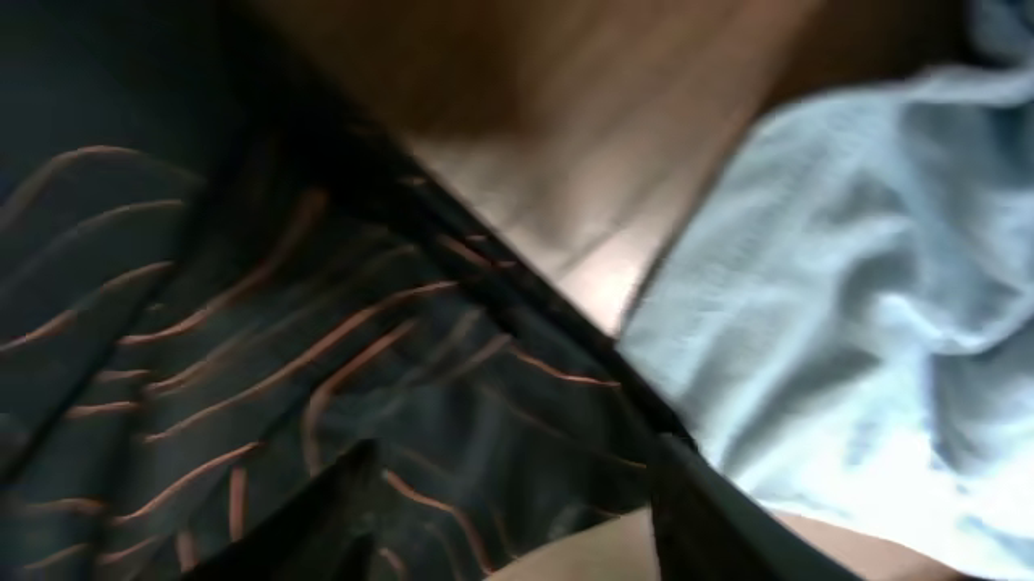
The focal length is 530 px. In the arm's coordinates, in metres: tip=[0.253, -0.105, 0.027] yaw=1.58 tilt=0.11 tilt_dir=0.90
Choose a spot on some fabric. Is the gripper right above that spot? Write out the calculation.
Fabric: at (828, 338)
Where the gripper would land: (498, 345)
Error right in the picture ≈ 0.083 m
Error up in the picture ≈ 0.002 m
Picture right, in the arm's axes = (cos(yaw), sin(yaw)) = (cos(1.58), sin(1.58)) = (-0.009, 1.000)
Picture up, in the arm's axes = (-sin(yaw), cos(yaw)) = (-1.000, -0.009)
Move = error right × picture right + error up × picture up = 0.083 × (-0.009, 1.000) + 0.002 × (-1.000, -0.009) = (-0.003, 0.083) m
Goal = tip + move = (0.253, -0.105) + (-0.003, 0.083) = (0.250, -0.022) m
Length of the move = √((-0.003)² + 0.083²) = 0.083 m
Lined up (within 0.02 m)? 0.083 ≥ 0.02, so no
